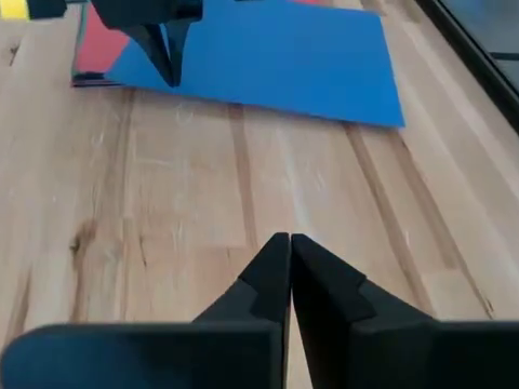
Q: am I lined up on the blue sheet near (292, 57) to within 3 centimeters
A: no
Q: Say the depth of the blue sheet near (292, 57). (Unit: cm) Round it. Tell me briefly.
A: Somewhere near 42 centimeters.
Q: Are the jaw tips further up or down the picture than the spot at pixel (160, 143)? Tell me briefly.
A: The jaw tips are further down in the picture.
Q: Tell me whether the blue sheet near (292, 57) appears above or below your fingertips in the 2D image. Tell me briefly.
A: The blue sheet near (292, 57) appears above the fingertips in the 2D image.
